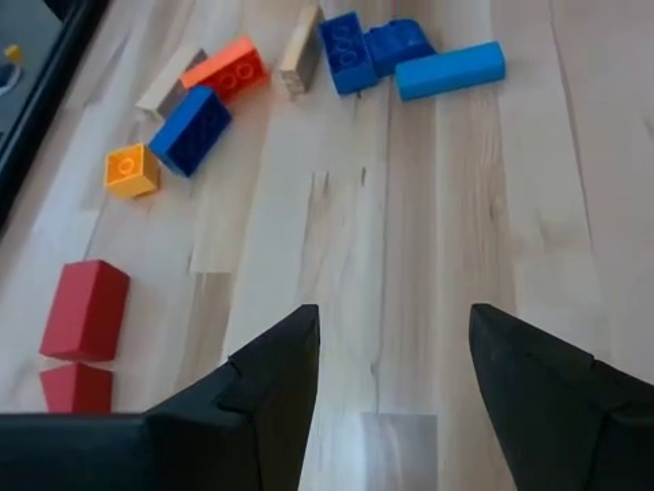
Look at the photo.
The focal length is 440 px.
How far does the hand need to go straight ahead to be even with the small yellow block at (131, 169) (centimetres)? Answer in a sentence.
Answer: In the gripper's forward direction, the gap from the tips to the small yellow block at (131, 169) measures 23.7cm.
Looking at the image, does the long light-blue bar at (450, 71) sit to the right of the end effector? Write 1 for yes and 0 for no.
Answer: 1
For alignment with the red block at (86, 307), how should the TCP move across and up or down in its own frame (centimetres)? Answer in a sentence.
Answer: In the end effector's frame, pointing the fingers straight at the red block at (86, 307) calls for a shift of 17.8cm to the left and 7.3cm down.
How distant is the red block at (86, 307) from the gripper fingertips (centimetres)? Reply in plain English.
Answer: Straight-line range from the fingertips to the red block at (86, 307): 24.4cm.
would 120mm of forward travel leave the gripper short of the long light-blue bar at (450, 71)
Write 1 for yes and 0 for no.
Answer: 1
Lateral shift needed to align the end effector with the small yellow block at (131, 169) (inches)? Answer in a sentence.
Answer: Measured left/right from the fingertips, the small yellow block at (131, 169) sits 7.1in to the left.
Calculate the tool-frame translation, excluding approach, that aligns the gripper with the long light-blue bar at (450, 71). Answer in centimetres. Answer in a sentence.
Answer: The sideways and vertical offset from the gripper's axis to the long light-blue bar at (450, 71) is 5.9cm to the right and 6.8cm up.
